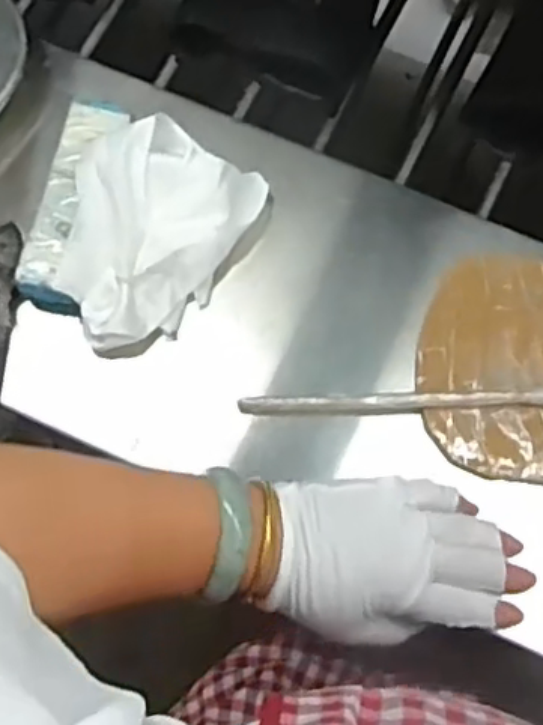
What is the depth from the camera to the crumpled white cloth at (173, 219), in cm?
53.4
